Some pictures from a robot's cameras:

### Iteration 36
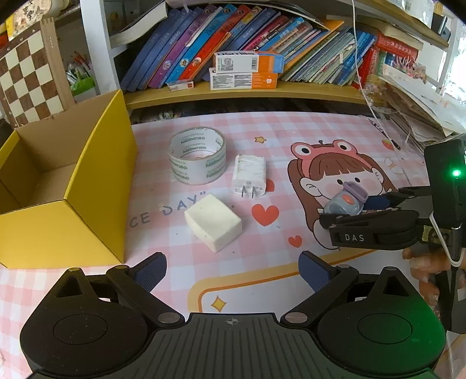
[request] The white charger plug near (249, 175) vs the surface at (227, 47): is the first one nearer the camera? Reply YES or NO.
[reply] YES
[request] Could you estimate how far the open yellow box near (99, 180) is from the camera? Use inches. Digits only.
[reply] 7.3
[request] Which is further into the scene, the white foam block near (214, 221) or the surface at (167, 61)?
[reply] surface at (167, 61)
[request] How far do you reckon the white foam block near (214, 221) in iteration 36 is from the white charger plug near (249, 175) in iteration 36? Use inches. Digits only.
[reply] 3.2

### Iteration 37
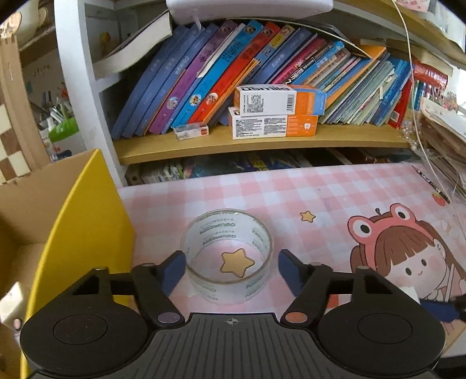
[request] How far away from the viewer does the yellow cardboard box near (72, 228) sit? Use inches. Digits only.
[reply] 4.5
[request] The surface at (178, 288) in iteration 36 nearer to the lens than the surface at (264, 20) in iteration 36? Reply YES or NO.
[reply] YES

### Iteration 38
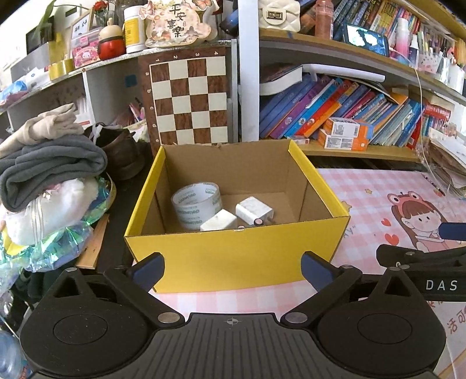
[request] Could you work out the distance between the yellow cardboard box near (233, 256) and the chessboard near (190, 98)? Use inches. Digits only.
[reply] 10.3
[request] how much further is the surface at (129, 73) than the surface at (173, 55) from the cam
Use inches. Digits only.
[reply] 12.6
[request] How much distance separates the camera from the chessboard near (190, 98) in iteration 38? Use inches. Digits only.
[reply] 12.9
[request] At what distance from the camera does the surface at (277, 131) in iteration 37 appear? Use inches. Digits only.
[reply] 13.1
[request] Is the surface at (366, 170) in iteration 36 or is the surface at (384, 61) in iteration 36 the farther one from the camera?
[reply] surface at (384, 61) in iteration 36
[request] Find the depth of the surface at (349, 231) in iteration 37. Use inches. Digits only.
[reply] 9.5
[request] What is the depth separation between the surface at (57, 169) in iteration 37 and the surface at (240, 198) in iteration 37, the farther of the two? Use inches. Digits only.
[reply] 5.0
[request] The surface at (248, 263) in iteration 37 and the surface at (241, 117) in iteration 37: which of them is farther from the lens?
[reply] surface at (241, 117) in iteration 37
